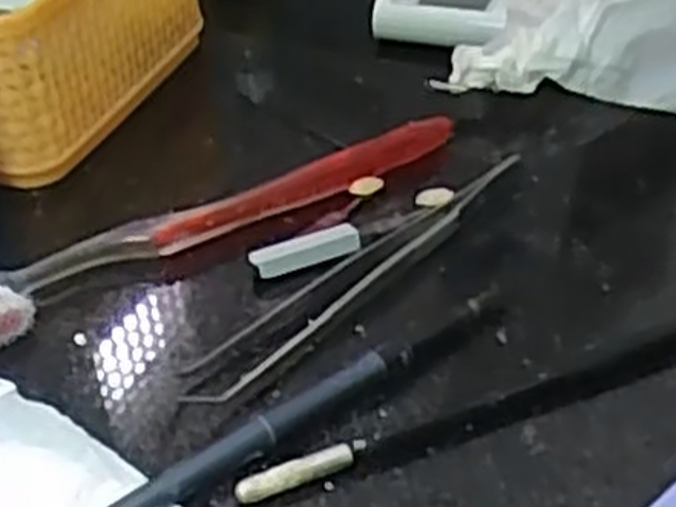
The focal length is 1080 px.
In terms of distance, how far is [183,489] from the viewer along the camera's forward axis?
250 mm

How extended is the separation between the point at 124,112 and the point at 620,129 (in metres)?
0.177

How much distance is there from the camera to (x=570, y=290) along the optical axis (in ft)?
1.027

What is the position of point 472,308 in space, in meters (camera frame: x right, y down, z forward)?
(0.036, 0.015, 0.299)

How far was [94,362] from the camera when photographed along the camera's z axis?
0.291m

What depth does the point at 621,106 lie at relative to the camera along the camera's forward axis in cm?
39.6

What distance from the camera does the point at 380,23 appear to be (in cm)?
46.5

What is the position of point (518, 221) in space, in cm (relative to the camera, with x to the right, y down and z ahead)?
(5.5, -1.0, 33.8)

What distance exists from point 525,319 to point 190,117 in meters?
0.186

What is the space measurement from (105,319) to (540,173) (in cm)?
14.8

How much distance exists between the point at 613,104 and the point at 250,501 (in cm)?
21.5

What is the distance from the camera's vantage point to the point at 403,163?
36.0 centimetres

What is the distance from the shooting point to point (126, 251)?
323 millimetres

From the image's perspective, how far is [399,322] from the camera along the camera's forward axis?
304 millimetres

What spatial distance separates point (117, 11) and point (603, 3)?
172 millimetres

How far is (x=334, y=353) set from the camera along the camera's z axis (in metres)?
0.297

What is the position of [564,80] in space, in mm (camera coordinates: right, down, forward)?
(78, -61, 384)

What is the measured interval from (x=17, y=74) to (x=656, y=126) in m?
0.223
